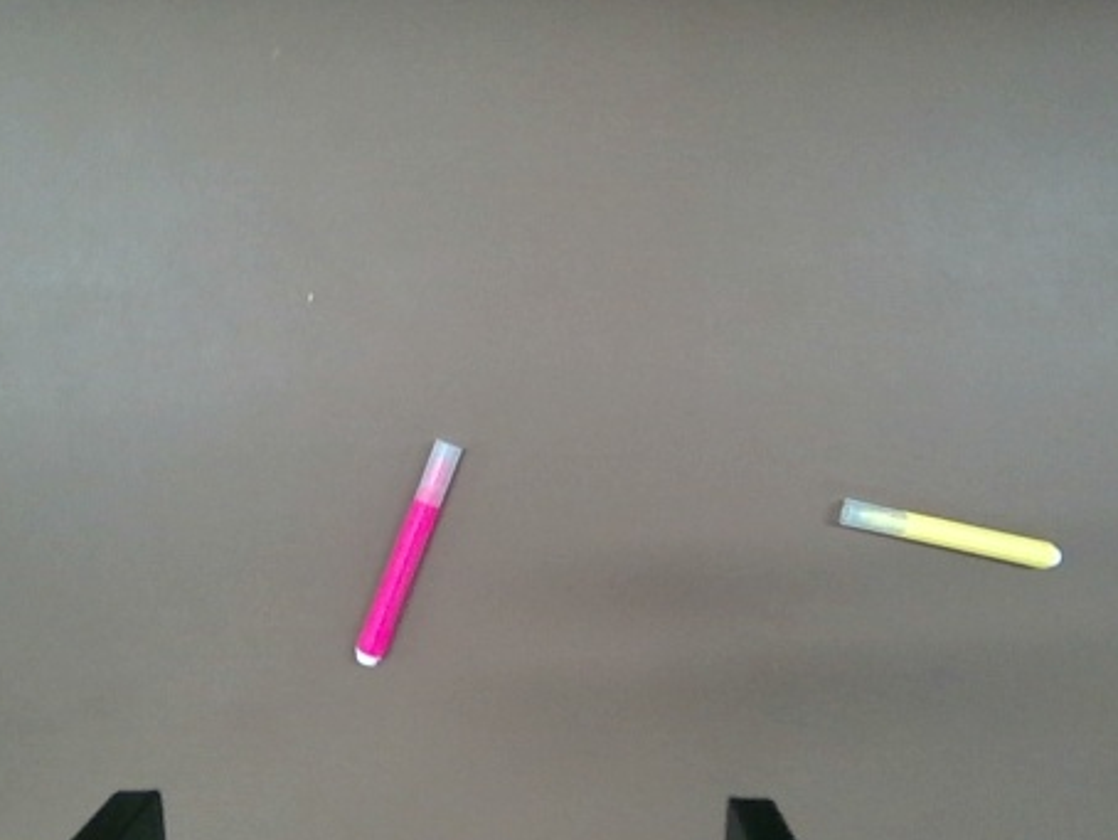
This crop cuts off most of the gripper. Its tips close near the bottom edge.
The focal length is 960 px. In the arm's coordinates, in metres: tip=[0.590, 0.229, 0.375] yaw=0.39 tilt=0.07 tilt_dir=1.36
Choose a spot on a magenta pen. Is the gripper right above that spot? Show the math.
Magenta pen: pixel (407, 553)
Spot straight below the gripper: (467, 537)
Error right in the image ≈ -0.034 m
Error up in the image ≈ -0.007 m
Image right, in the arm's axes = (cos(yaw), sin(yaw)) = (cos(0.39), sin(0.39)) = (0.925, 0.380)
Image up, in the arm's axes = (-sin(yaw), cos(yaw)) = (-0.380, 0.925)
Move = error right × image right + error up × image up = -0.034 × (0.925, 0.380) + (-0.007) × (-0.380, 0.925) = (-0.029, -0.019) m
New position = tip + move = (0.590, 0.229) + (-0.029, -0.019) = (0.561, 0.210) m
Length of the move = √((-0.029)² + (-0.019)²) = 0.035 m
Lined up (within 0.02 m)? 0.035 ≥ 0.02, so no
